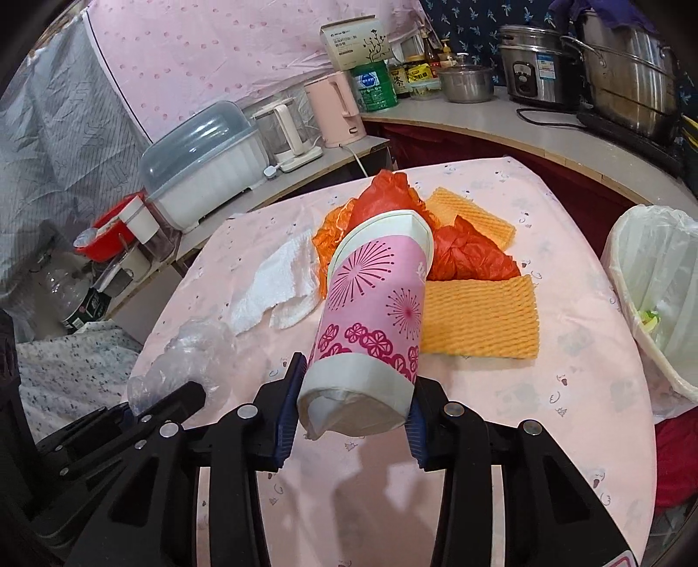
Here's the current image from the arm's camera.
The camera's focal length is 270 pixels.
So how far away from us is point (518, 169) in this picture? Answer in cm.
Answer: It's 35.1 cm away.
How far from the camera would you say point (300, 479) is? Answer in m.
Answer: Somewhere near 0.172 m.
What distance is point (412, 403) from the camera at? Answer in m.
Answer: The depth is 0.082 m.
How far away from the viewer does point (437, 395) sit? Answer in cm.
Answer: Somewhere near 8.2 cm.
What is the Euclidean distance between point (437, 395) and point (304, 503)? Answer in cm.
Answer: Around 16.0 cm.
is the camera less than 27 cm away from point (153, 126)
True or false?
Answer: False
